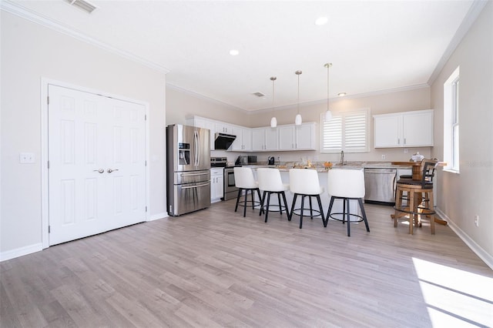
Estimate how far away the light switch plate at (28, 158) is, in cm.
255.7
